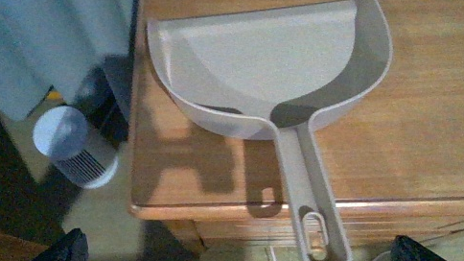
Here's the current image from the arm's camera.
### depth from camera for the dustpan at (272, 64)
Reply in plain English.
Around 15.6 inches.

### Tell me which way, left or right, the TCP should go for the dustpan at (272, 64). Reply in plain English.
Easy: right.

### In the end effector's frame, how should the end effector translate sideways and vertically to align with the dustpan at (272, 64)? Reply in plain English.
The gripper should go 2.5 inches to the right and 1.5 inches down.

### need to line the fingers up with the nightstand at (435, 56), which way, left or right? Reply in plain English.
Hmm, right.

